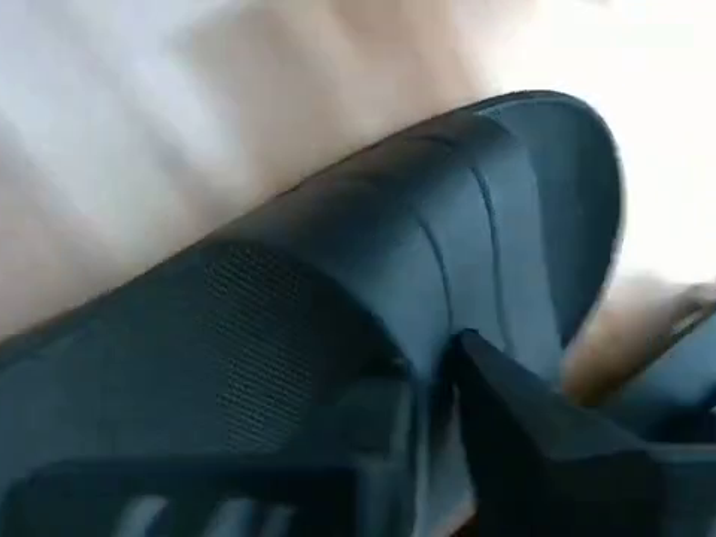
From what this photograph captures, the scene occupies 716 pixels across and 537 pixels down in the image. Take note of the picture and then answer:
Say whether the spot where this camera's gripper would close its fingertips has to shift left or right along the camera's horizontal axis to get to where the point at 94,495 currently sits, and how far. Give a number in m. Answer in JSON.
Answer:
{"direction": "left", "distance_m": 0.038}

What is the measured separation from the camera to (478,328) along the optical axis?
11.9cm

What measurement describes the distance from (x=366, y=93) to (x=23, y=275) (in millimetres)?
118

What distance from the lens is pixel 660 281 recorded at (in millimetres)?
193

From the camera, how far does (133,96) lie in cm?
14.8

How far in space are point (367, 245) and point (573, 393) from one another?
13.5 centimetres

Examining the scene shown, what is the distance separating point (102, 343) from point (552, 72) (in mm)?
174

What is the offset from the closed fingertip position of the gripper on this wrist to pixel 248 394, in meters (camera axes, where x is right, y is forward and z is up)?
(-0.047, 0.021, -0.014)

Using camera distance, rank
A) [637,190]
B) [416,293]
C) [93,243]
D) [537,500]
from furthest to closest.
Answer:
[637,190], [93,243], [416,293], [537,500]

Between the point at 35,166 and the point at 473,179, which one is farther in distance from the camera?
the point at 35,166

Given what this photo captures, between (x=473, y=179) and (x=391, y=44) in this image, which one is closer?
(x=473, y=179)

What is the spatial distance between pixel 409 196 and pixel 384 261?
1.9 cm

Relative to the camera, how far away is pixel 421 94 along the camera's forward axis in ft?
0.539

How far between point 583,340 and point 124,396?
163mm

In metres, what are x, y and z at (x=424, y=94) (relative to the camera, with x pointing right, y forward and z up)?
(0.023, 0.164, 0.059)

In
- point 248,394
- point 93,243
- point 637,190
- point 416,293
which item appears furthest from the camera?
point 637,190

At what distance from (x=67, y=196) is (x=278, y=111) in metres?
0.067

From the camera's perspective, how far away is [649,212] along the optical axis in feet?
0.618

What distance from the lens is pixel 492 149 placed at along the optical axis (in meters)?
0.130

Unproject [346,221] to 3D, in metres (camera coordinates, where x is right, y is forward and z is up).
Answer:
(-0.002, 0.107, 0.010)

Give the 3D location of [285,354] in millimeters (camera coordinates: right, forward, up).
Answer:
(-18, 121, -21)

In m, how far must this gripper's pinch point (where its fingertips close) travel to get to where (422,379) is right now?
0.011

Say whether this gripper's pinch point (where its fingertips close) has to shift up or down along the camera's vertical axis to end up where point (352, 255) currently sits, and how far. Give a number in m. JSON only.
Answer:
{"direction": "up", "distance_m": 0.022}

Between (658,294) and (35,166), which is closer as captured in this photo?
(35,166)

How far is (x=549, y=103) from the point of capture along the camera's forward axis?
0.511ft

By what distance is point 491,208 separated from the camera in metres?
0.125

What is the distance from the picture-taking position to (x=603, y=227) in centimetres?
17.4
